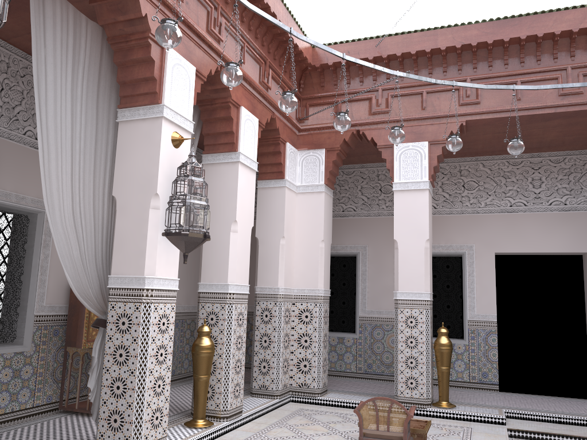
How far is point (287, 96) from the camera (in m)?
1.999
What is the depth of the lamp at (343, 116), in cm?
224.5
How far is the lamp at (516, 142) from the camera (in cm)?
250.9
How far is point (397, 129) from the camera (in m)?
2.354
